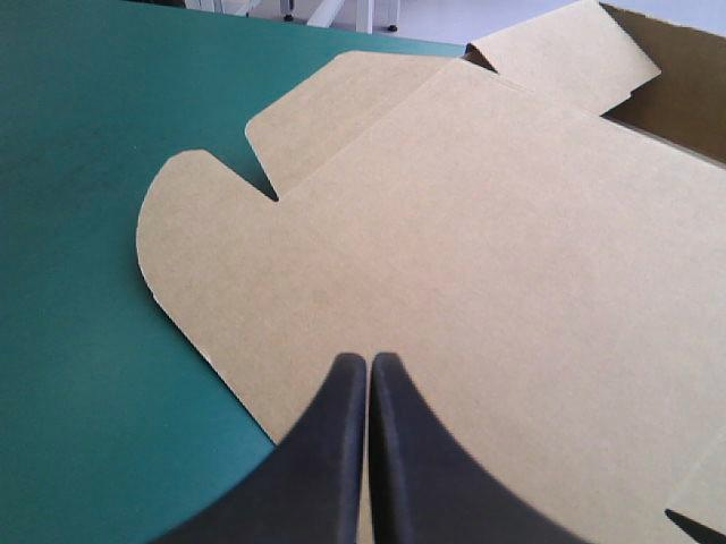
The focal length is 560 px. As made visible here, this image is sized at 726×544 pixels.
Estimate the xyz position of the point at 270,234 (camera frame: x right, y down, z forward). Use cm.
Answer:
(-6.0, -0.8, 37.0)

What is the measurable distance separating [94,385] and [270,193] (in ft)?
0.638

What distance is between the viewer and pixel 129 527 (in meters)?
0.251

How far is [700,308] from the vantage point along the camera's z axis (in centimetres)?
27.9

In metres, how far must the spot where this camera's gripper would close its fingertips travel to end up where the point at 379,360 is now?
0.012

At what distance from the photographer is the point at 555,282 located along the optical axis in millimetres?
303

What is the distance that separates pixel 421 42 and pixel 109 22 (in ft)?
1.225

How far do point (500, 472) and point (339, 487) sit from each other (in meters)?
0.209

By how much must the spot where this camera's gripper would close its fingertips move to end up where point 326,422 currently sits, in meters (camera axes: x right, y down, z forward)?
(-0.007, -0.004, -0.034)

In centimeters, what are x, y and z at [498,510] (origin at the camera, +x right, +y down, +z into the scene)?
(1.6, 3.1, 6.6)

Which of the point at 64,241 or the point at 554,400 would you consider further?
the point at 64,241

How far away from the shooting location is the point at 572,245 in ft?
1.032

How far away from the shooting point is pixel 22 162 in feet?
1.482

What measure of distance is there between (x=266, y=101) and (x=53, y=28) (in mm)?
299

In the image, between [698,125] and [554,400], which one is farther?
[698,125]

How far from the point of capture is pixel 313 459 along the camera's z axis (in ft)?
0.257

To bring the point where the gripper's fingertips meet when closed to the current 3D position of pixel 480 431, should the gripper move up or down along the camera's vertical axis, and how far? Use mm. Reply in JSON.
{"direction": "down", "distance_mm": 56}

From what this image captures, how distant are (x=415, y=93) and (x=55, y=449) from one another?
0.321 m

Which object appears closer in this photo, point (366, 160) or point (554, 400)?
point (554, 400)

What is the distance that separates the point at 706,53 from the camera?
1.601ft

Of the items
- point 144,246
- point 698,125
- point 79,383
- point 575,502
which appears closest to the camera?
point 575,502

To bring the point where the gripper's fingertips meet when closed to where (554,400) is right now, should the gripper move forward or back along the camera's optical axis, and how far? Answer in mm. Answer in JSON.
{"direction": "forward", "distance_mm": 145}

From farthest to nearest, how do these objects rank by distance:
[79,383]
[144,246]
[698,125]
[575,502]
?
[698,125] → [144,246] → [79,383] → [575,502]

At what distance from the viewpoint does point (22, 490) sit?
26.1cm

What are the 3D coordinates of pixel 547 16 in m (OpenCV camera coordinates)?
(0.161, -0.199, 0.491)

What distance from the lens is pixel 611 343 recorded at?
27.8cm

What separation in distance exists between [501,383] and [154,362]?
0.190 m
